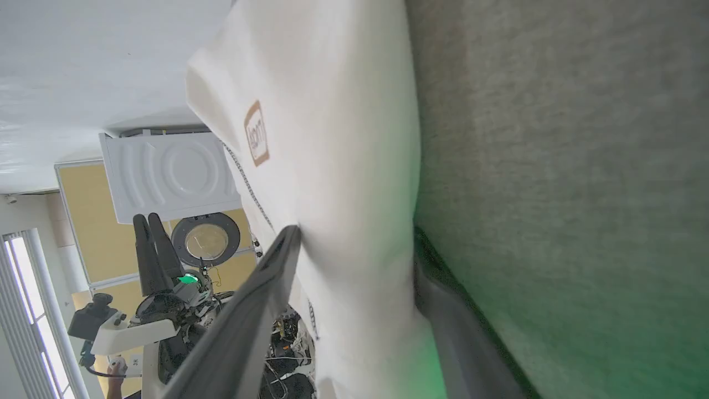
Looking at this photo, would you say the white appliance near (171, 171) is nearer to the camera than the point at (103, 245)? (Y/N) Y
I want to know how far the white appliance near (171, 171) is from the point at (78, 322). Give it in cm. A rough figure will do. 131
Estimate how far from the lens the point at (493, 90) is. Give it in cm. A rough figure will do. 7
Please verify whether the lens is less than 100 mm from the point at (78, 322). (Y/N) N
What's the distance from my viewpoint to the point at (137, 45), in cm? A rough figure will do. 68
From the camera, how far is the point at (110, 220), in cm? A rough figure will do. 179
